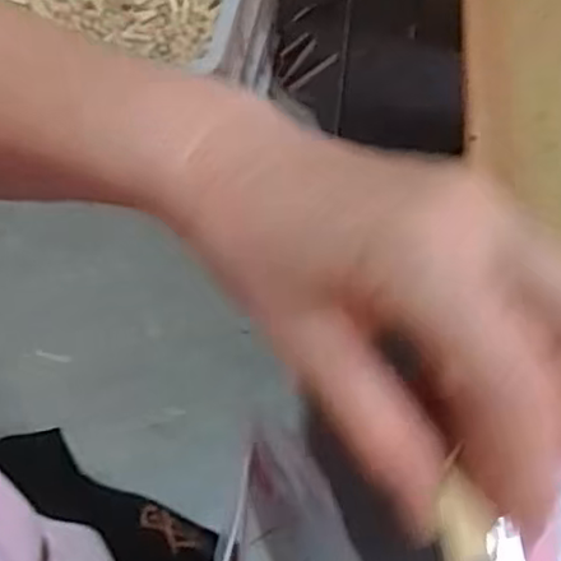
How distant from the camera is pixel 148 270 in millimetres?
1121

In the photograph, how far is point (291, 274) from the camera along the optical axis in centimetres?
21.4

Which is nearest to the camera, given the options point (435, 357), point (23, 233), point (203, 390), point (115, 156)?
point (435, 357)

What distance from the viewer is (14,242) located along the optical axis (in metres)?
1.181

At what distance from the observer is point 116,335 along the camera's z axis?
1094 millimetres

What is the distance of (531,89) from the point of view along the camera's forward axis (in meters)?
0.356

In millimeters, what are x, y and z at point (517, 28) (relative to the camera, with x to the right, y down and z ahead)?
(111, -118, 374)

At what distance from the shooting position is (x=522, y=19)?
37.5 cm

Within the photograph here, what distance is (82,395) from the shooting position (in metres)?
1.065

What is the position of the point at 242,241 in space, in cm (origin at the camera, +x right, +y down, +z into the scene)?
(-1.0, -1.0, 21.9)

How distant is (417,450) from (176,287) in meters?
0.908

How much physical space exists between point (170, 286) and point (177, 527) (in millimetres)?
638

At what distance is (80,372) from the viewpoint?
3.548 feet

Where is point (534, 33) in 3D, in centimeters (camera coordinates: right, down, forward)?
(11.9, -11.5, 37.1)

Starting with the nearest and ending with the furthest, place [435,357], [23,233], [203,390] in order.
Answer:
[435,357]
[203,390]
[23,233]

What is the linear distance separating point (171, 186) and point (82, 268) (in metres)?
0.935

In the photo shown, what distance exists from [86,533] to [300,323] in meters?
0.235

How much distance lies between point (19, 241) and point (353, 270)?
1.057m

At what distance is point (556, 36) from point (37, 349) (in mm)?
884

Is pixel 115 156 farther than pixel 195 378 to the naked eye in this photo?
No

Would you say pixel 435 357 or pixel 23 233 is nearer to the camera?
pixel 435 357

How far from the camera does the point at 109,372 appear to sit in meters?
1.071

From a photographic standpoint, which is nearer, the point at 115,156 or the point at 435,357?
the point at 435,357
